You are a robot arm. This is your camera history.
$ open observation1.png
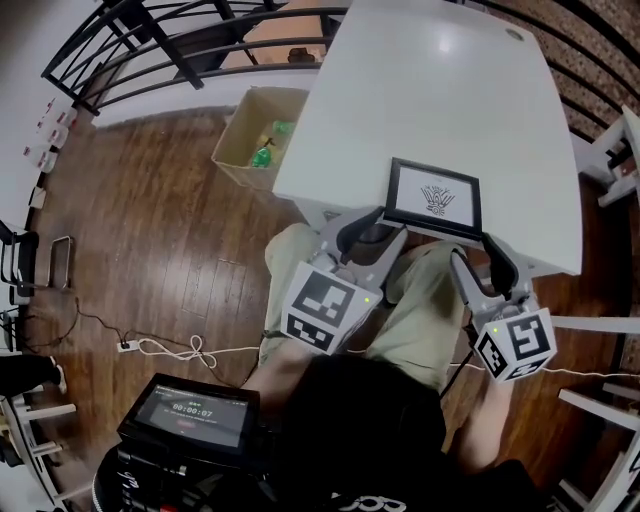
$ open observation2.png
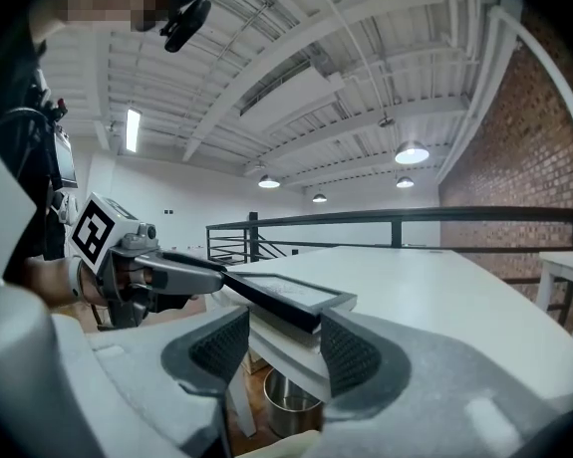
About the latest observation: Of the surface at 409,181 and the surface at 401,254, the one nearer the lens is the surface at 401,254.
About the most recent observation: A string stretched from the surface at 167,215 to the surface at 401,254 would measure 4.22 meters.
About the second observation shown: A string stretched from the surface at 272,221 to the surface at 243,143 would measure 2.95 meters.
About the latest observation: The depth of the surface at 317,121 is 2.67 meters.
